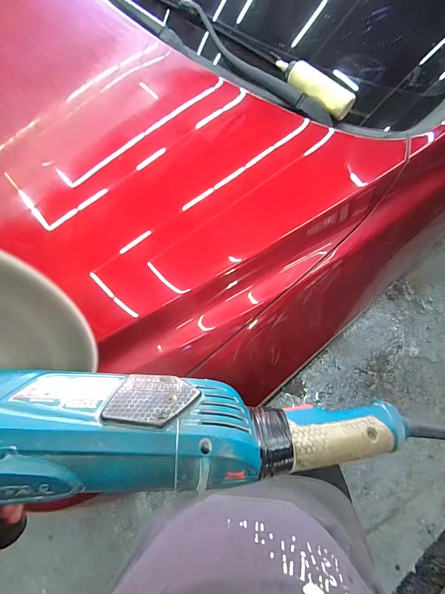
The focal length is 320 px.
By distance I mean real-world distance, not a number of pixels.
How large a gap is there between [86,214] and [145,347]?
1962 millimetres

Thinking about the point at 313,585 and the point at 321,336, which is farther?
the point at 321,336

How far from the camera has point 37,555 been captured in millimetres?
1185

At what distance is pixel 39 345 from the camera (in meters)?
0.298

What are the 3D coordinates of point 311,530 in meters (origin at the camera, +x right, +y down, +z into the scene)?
(0.100, 0.262, 0.355)

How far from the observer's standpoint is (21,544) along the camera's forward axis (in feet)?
3.915

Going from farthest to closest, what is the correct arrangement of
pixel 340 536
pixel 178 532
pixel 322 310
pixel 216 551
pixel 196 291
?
1. pixel 322 310
2. pixel 196 291
3. pixel 340 536
4. pixel 178 532
5. pixel 216 551

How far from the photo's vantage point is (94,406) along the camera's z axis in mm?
220

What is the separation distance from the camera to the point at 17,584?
1.141m

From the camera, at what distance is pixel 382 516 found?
119.7cm

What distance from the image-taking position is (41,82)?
172.1 cm

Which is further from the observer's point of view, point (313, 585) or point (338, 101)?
point (338, 101)

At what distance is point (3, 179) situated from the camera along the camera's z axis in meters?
1.916

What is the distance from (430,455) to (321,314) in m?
0.850

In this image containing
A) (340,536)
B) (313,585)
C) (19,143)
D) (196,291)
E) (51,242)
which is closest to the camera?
(313,585)

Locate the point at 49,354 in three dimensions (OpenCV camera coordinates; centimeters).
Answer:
(-16.7, 5.6, 30.4)

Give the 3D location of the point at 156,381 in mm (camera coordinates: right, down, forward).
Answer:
(-51, 65, 241)

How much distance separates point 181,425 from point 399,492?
1.395m

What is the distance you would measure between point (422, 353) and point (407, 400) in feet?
0.767

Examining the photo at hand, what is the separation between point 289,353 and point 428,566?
3.141 ft

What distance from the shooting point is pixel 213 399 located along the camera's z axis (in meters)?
0.243

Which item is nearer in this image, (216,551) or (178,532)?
(216,551)

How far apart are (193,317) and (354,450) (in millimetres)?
413
